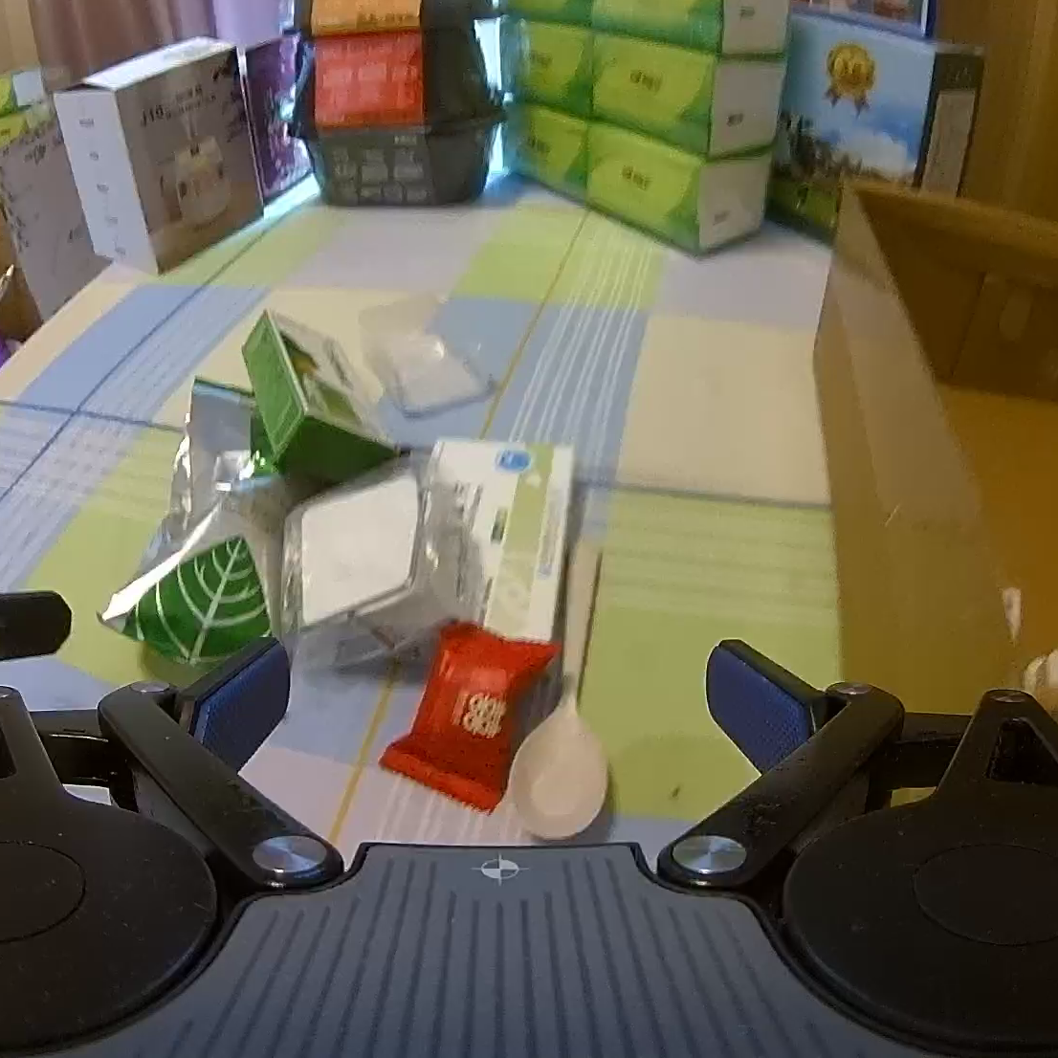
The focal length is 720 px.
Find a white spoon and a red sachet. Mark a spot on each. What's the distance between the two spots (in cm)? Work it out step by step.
White spoon: at (559, 772), depth ≈ 24.6 cm
Red sachet: at (473, 710), depth ≈ 24.3 cm
Difference in the image plane ≈ 4.0 cm
Depth difference = 24.6 - 24.3 = 0.3 cm
Total distance = √(difference in the image plane² + depth difference²) = √(4.0² + 0.3²) = 4.0 cm
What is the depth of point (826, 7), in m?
0.45
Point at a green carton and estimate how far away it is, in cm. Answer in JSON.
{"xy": [300, 399], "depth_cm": 33.0}
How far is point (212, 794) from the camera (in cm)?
6.5
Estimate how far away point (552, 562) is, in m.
0.30
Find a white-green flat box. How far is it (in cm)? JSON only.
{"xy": [516, 514], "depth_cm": 31.9}
